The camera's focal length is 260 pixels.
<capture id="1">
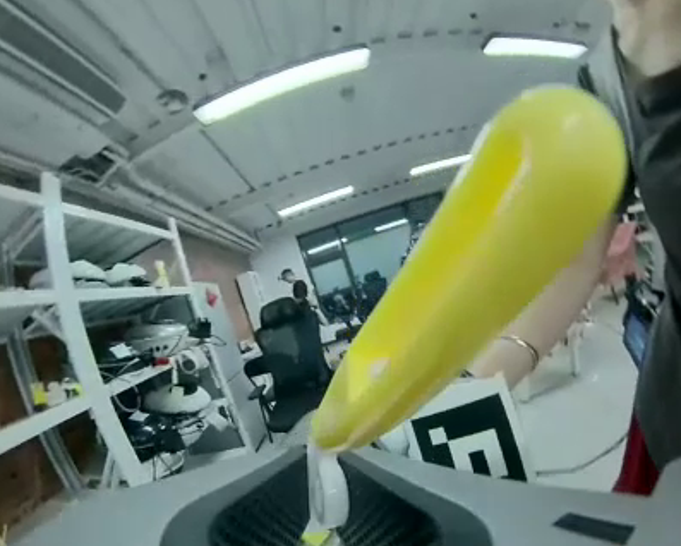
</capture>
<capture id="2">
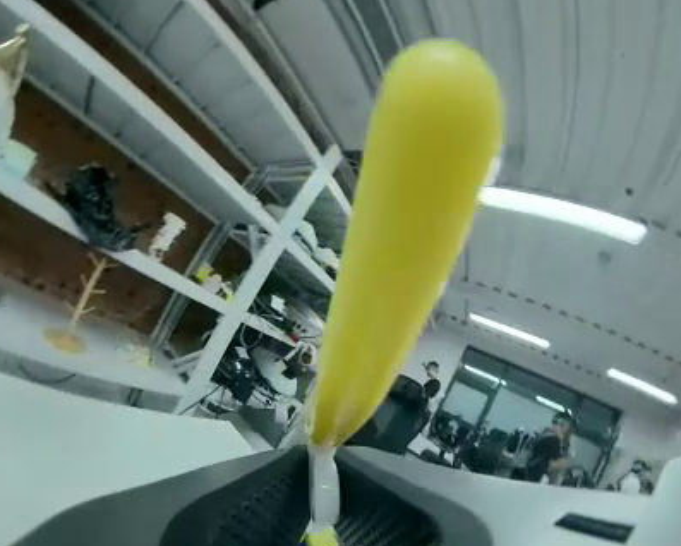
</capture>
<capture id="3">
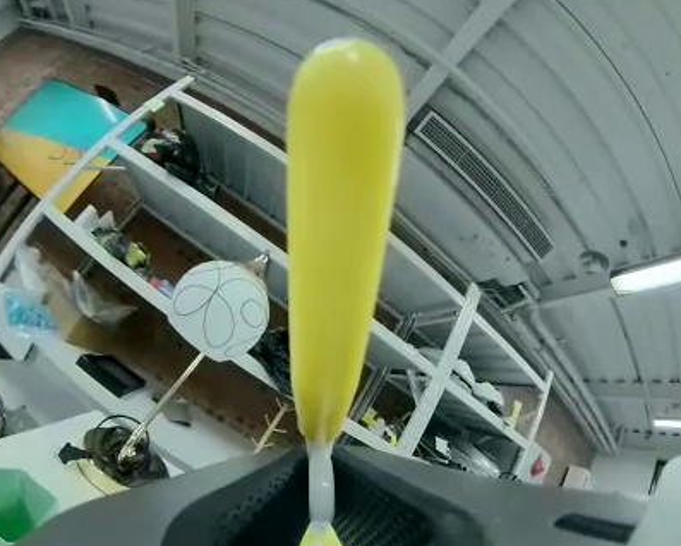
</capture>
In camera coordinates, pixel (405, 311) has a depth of 1.9 metres.
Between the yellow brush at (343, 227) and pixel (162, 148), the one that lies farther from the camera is pixel (162, 148).
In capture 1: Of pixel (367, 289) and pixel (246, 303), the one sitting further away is pixel (367, 289).
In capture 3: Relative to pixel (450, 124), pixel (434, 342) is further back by 0.3 metres.
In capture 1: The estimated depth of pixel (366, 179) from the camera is 4.9 metres.
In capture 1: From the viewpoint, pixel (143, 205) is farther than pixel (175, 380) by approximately 0.9 metres.
